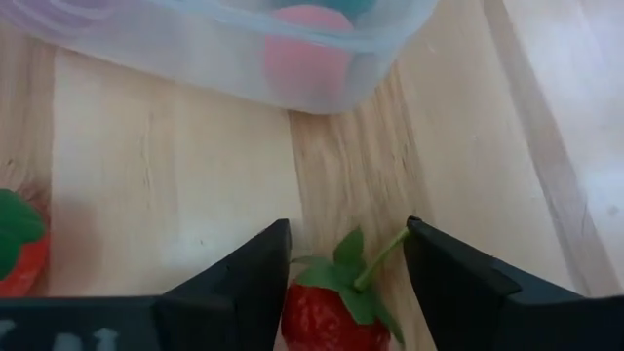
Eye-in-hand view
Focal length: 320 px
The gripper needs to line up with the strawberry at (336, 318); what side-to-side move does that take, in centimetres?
left: 0.4 centimetres
